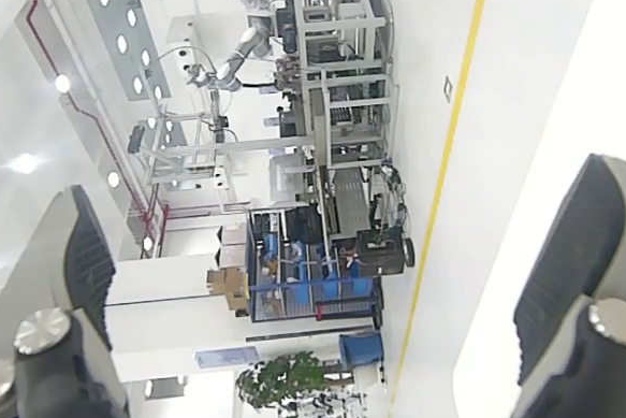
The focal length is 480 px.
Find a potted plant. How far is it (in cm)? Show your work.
Position in the image: (294, 374)
Opposite edges: (238, 394), (325, 364)
Size in pixels = √((325 - 238)² + (394 - 364)²) = 92 px
Actual size ≈ 115.6 cm
Distance = focal length × actual size / size in pixels = 480 × 115.6 / 92 = 603.1 cm
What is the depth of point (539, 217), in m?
0.470
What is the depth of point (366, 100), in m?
4.256
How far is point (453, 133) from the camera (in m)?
2.910
